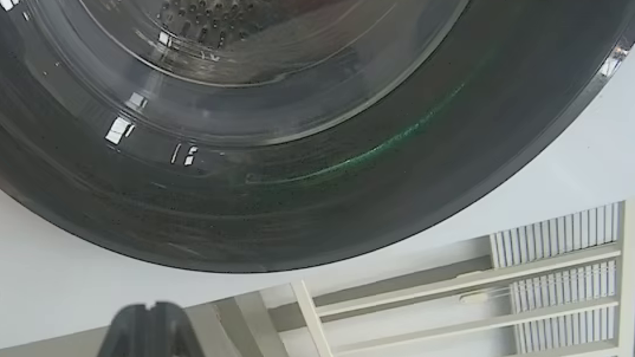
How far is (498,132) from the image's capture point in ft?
1.270

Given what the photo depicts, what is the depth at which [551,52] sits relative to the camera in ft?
1.215

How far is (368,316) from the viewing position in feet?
4.939

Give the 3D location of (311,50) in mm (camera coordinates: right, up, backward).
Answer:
(-5, 84, -400)

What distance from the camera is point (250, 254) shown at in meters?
0.418

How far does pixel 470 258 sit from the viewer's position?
1.409m

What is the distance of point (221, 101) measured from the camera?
412mm

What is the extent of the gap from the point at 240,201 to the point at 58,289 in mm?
201

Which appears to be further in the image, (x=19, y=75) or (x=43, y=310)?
(x=43, y=310)

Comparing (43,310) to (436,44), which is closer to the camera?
(436,44)

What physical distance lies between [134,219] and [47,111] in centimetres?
9.7

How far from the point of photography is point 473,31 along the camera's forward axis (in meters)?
0.376

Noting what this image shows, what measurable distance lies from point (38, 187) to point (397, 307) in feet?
4.062

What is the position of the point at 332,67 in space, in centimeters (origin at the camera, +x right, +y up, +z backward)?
(0.9, 7.2, -40.1)

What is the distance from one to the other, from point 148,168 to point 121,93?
0.058 meters

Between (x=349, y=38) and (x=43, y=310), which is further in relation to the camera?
(x=43, y=310)

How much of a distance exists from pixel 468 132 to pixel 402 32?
73 mm

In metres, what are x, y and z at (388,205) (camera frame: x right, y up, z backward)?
(0.045, -0.018, -0.409)

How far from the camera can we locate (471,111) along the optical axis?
0.386 metres

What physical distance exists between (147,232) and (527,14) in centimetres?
26.6

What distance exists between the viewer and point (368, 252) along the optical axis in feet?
1.399
